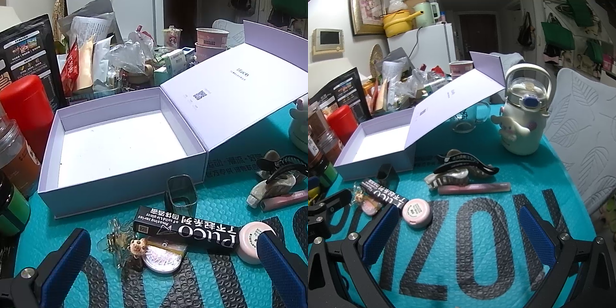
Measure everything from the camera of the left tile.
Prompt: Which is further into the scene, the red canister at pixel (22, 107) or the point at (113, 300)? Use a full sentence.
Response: Of the red canister at pixel (22, 107) and the point at (113, 300), the one farther from the camera is the red canister at pixel (22, 107).

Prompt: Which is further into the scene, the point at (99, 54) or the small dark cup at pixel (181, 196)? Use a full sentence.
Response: Of the point at (99, 54) and the small dark cup at pixel (181, 196), the one farther from the camera is the point at (99, 54).

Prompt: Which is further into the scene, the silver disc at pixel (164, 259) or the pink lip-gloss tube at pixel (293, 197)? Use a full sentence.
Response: Of the silver disc at pixel (164, 259) and the pink lip-gloss tube at pixel (293, 197), the one farther from the camera is the pink lip-gloss tube.

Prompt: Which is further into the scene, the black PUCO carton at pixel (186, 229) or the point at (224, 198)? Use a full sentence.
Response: Of the black PUCO carton at pixel (186, 229) and the point at (224, 198), the one farther from the camera is the point at (224, 198).

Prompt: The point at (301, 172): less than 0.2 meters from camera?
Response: No

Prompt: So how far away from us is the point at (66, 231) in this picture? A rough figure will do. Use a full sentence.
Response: The camera sees the point at (66, 231) at a depth of 24 centimeters.

